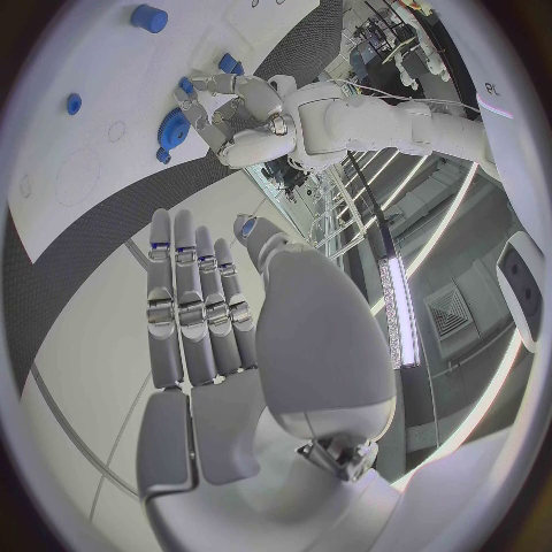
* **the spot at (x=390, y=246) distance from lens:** 524 mm
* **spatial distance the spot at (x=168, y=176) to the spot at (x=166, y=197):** 65 mm
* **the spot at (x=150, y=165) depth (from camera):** 194 mm
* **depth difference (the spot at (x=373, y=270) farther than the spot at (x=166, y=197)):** 1640 mm
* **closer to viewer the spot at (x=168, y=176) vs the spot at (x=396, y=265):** The spot at (x=168, y=176)
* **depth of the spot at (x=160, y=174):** 241 mm
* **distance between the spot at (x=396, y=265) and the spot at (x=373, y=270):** 1778 mm
